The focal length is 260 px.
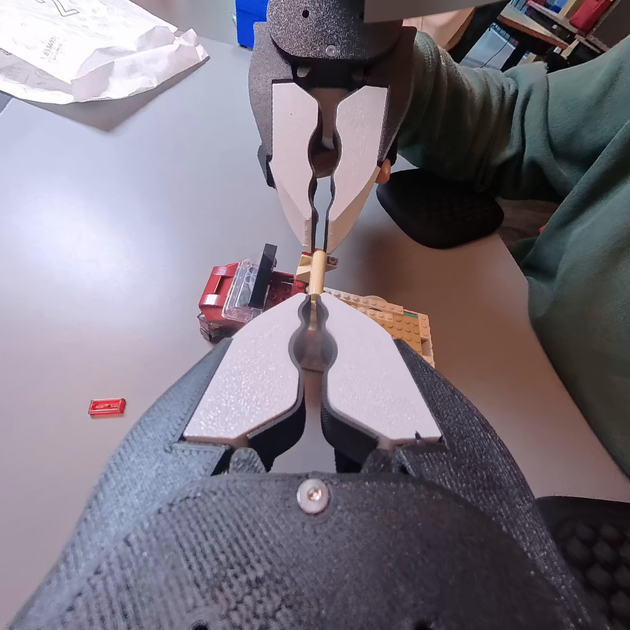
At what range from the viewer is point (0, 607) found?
112 mm

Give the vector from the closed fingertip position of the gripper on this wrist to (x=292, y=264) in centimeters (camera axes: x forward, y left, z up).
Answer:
(10.4, 2.1, 3.8)

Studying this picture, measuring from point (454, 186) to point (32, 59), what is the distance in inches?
18.95

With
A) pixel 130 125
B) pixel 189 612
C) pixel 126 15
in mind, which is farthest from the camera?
pixel 126 15

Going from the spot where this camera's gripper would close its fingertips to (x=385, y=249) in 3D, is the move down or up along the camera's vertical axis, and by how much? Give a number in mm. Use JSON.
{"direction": "up", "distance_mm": 64}

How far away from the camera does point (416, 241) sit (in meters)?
0.313

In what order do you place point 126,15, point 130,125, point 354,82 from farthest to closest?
point 126,15 > point 130,125 > point 354,82

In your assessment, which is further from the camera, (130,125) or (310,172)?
(130,125)

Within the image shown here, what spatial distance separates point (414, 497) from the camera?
50 mm

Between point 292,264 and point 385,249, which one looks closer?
point 292,264

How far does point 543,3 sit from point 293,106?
6191 mm

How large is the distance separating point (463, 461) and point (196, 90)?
0.486 metres

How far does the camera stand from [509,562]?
4.2 cm

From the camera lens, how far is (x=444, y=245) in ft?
1.031

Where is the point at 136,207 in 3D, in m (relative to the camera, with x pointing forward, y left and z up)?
(0.234, 0.159, 0.095)

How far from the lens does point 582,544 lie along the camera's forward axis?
168 mm

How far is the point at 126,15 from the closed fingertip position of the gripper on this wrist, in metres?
0.481

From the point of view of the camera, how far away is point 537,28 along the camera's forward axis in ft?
7.678

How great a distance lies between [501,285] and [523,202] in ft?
8.417

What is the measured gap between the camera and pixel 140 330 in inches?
7.22

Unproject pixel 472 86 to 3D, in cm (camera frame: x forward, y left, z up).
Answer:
(27.5, -16.3, 23.7)

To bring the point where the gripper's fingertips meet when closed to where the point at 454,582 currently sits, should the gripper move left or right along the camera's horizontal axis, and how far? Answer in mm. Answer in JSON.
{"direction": "right", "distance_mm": 22}

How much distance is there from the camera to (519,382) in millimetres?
247

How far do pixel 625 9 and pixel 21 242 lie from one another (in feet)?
8.384

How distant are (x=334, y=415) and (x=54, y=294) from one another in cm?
21.7

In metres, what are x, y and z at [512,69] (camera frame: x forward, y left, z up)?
(0.307, -0.229, 0.285)

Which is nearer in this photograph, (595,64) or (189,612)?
(189,612)
